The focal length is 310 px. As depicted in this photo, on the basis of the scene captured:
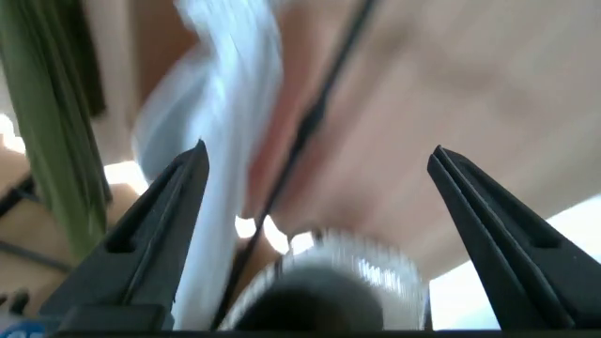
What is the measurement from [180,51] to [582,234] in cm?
98.2

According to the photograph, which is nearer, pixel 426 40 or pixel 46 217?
pixel 426 40

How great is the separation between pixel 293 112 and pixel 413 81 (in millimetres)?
272

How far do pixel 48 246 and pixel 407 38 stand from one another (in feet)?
3.299

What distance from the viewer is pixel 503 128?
683mm

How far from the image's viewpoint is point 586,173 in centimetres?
70.6

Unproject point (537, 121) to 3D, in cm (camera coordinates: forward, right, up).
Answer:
(65.6, 51.1, 10.2)

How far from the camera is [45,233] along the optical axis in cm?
82.3

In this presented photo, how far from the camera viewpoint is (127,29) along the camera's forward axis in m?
0.609

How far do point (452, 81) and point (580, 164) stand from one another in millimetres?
381

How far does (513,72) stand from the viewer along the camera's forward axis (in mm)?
580

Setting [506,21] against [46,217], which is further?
[46,217]

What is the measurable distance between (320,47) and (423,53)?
19.4 cm

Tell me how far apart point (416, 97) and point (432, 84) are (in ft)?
0.137

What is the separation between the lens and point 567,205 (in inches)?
30.52

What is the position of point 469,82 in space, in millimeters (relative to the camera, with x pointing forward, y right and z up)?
(609, 337, 173)

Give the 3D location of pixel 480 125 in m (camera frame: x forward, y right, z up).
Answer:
(0.688, 0.406, 0.098)

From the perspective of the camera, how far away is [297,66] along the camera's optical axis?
0.629 meters

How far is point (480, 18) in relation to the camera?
511mm

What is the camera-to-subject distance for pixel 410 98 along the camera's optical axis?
25.78 inches
